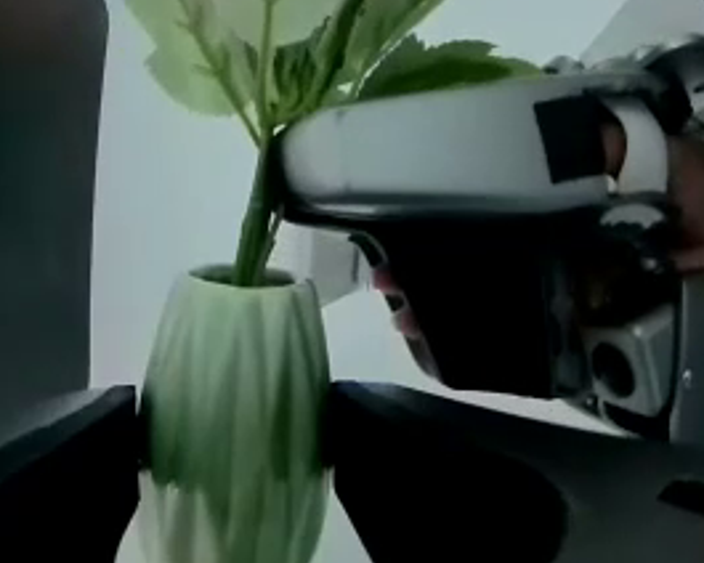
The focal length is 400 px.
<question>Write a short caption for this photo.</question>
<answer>A robot gripper holds a ribbed vase while a mechanical hand reaches in beside a leafy stem.</answer>
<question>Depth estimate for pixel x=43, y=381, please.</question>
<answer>0.158m</answer>
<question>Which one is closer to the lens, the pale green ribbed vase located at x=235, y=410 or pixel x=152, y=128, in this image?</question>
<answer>the pale green ribbed vase located at x=235, y=410</answer>
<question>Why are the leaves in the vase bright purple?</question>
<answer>The leaves aren't purple; they are green.</answer>
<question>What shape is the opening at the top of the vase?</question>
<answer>Round</answer>
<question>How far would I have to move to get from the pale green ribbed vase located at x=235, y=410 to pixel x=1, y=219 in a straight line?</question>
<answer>0.136m</answer>
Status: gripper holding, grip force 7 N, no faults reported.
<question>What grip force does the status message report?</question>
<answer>7 N</answer>
